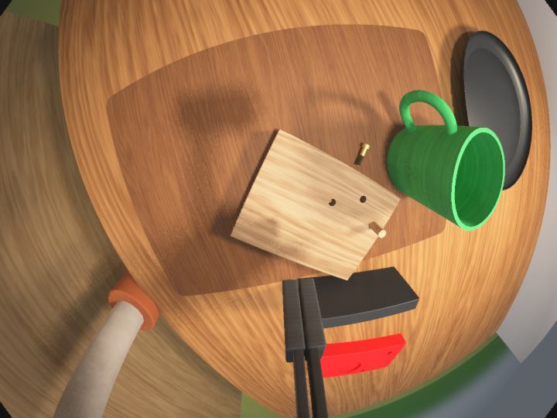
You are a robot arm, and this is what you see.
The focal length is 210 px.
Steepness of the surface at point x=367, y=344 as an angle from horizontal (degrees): 90°
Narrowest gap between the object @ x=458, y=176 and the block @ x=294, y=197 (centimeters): 0.8 cm
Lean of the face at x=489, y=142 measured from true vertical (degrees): 0°
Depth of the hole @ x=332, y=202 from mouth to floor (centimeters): 1.0 cm
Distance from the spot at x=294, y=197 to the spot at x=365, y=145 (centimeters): 8.8 cm
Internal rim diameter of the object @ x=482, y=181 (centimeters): 7.8 cm
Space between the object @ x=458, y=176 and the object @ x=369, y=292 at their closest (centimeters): 10.0 cm
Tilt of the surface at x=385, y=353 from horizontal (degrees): 2°
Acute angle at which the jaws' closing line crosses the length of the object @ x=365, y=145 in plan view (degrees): 65°
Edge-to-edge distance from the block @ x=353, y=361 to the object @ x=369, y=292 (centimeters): 13.9 cm
